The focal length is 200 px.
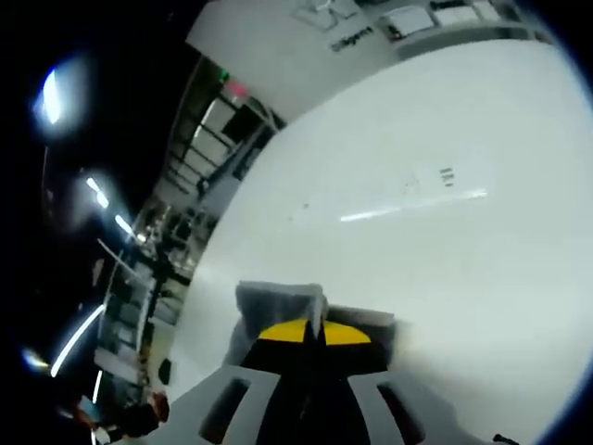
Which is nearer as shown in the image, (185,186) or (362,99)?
(362,99)

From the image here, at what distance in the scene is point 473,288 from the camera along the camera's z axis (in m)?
0.10

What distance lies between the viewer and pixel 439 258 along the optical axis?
0.12 m

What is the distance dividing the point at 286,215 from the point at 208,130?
4301 millimetres

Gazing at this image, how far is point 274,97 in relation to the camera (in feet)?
6.73

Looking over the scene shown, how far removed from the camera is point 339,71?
1.69m

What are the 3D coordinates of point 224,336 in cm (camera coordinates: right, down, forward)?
(-13.7, 16.9, 26.4)

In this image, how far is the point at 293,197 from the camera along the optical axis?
0.35 metres

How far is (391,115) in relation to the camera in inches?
10.84

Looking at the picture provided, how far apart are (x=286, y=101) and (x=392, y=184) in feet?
8.24

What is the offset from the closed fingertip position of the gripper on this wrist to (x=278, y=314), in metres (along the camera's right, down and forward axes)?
(-0.037, 0.014, 0.024)

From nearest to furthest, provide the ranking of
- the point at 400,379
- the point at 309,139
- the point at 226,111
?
the point at 400,379 → the point at 309,139 → the point at 226,111

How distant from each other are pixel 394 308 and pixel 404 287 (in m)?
0.02

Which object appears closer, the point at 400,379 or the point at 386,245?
the point at 400,379

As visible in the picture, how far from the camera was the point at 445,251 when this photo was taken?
0.12 metres

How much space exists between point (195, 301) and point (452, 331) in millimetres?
551

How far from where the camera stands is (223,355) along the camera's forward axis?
0.24 m

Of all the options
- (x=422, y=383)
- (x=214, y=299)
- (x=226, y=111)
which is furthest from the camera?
(x=226, y=111)

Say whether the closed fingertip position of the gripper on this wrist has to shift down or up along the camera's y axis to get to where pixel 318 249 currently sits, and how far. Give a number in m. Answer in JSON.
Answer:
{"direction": "up", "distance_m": 0.034}

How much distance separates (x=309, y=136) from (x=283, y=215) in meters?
0.29

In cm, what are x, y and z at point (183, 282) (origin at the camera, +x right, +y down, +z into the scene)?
(-53.0, 21.3, 68.6)

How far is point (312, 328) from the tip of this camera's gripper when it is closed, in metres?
0.03

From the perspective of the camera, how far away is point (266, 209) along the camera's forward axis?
1.333 feet

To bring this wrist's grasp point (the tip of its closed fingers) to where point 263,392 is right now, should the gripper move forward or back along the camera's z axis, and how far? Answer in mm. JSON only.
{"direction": "back", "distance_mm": 76}

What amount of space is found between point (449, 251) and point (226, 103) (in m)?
3.98

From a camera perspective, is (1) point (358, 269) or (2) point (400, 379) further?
(1) point (358, 269)

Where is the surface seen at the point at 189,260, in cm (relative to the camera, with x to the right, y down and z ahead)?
(-244.6, 59.6, 343.1)
